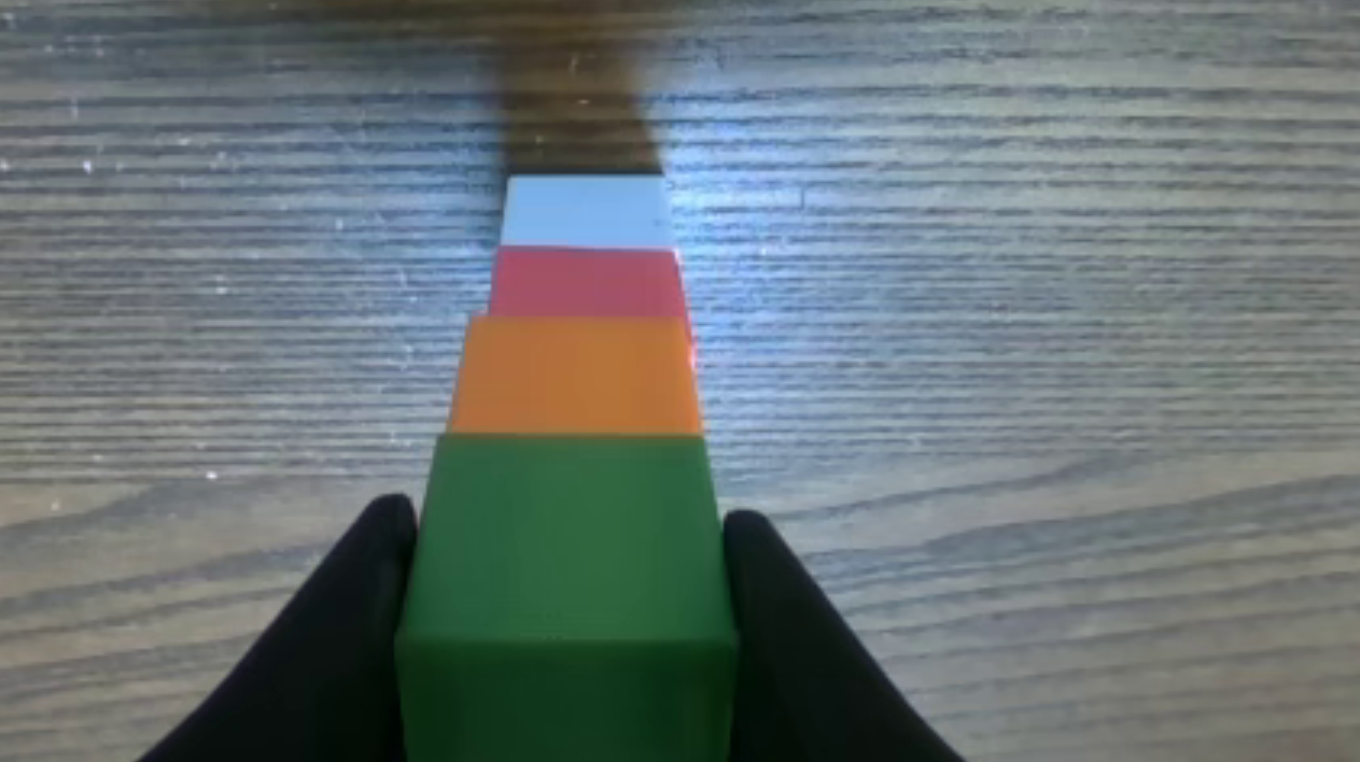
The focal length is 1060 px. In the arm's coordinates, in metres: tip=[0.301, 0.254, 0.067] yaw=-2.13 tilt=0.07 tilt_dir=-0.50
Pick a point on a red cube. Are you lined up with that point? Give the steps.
Red cube: pixel (586, 279)
Going straight down, the gripper lands at: (576, 210)
Error right in the image ≈ 0.002 m
Error up in the image ≈ 0.010 m (as if seen from straight overhead; perspective puts the point's pixel below the landing spot)
Image right, in the arm's axes = (cos(yaw), sin(yaw)) = (cos(-2.13), sin(-2.13)) = (-0.531, -0.848)
Image up, in the arm's axes = (-sin(yaw), cos(yaw)) = (0.848, -0.531)
Move = error right × image right + error up × image up = 0.002 × (-0.531, -0.848) + 0.010 × (0.848, -0.531) = (0.007, -0.007) m
Goal = tip + move = (0.301, 0.254) + (0.007, -0.007) = (0.308, 0.247) m
Length of the move = √(0.007² + (-0.007)²) = 0.010 m
Lined up (within 0.02 m)? 0.010 < 0.02, so yes
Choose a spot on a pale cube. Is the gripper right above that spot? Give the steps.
Pale cube: pixel (592, 211)
Going straight down, the gripper lands at: (576, 210)
Error right in the image ≈ 0.003 m
Error up in the image ≈ 0.007 m
Image right, in the arm's axes = (cos(yaw), sin(yaw)) = (cos(-2.13), sin(-2.13)) = (-0.531, -0.848)
Image up, in the arm's axes = (-sin(yaw), cos(yaw)) = (0.848, -0.531)
Move = error right × image right + error up × image up = 0.003 × (-0.531, -0.848) + 0.007 × (0.848, -0.531) = (0.004, -0.006) m
Goal = tip + move = (0.301, 0.254) + (0.004, -0.006) = (0.305, 0.248) m
Length of the move = √(0.004² + (-0.006)²) = 0.007 m
Lined up (within 0.02 m)? 0.007 < 0.02, so yes
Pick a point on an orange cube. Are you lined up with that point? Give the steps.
Orange cube: pixel (576, 372)
Going straight down, the gripper lands at: (576, 210)
Error right in the image ≈ 0.001 m
Error up in the image ≈ 0.012 m (as if seen from straight overhead; perspective puts the point's pixel below the landing spot)
Image right, in the arm's axes = (cos(yaw), sin(yaw)) = (cos(-2.13), sin(-2.13)) = (-0.531, -0.848)
Image up, in the arm's axes = (-sin(yaw), cos(yaw)) = (0.848, -0.531)
Move = error right × image right + error up × image up = 0.001 × (-0.531, -0.848) + 0.012 × (0.848, -0.531) = (0.010, -0.007) m
Goal = tip + move = (0.301, 0.254) + (0.010, -0.007) = (0.311, 0.247) m
Length of the move = √(0.010² + (-0.007)²) = 0.012 m
Lined up (within 0.02 m)? 0.012 < 0.02, so yes
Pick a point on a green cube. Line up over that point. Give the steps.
Green cube: pixel (566, 534)
Going straight down, the gripper lands at: (576, 210)
Error right in the image ≈ 0.000 m
Error up in the image ≈ 0.011 m (as if seen from straight overhead; perspective puts the point's pixel below the landing spot)
Image right, in the arm's axes = (cos(yaw), sin(yaw)) = (cos(-2.13), sin(-2.13)) = (-0.531, -0.848)
Image up, in the arm's axes = (-sin(yaw), cos(yaw)) = (0.848, -0.531)
Move = error right × image right + error up × image up = 0.000 × (-0.531, -0.848) + 0.011 × (0.848, -0.531) = (0.009, -0.006) m
Goal = tip + move = (0.301, 0.254) + (0.009, -0.006) = (0.310, 0.248) m
Length of the move = √(0.009² + (-0.006)²) = 0.011 m
Lined up already (within 0.02 m)? 0.011 < 0.02, so yes
